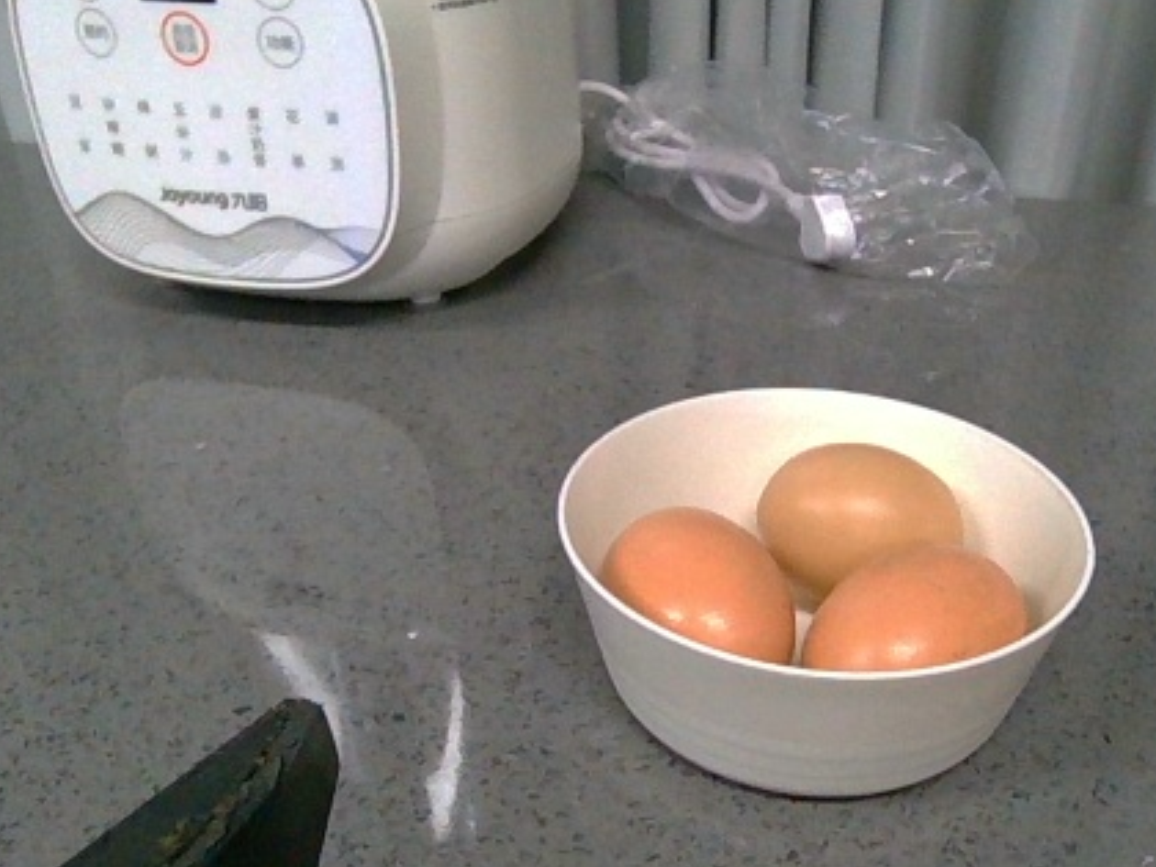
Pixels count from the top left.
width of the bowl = 4.1 inches.
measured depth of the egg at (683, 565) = 9.4 inches.
